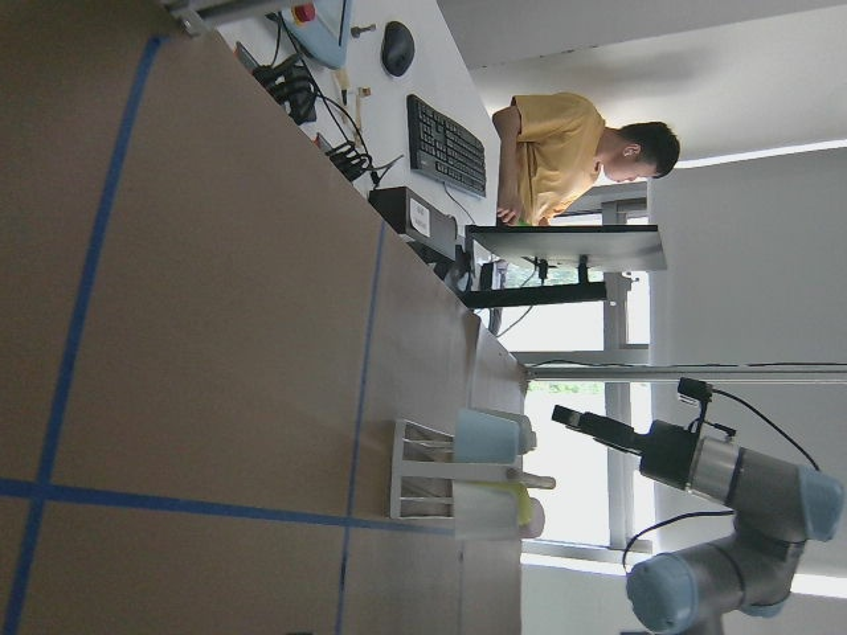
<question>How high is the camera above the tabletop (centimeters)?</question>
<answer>38.6</answer>
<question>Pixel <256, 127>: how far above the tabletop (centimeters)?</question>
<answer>0.0</answer>
